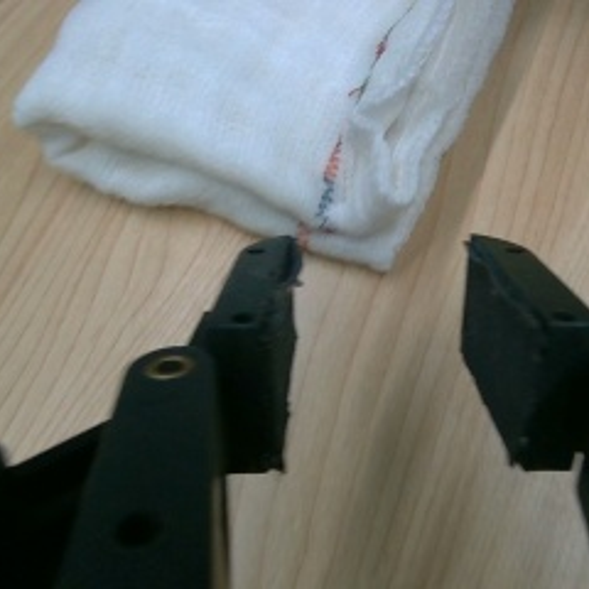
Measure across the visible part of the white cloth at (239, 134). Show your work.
Physical size ≈ 13.6 cm
Edge pixels: (35, 134), (455, 134)
Size in pixels = 455 - 35 = 420 px
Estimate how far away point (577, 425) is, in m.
0.08
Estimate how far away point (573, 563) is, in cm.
12.3
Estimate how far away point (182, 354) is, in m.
0.08
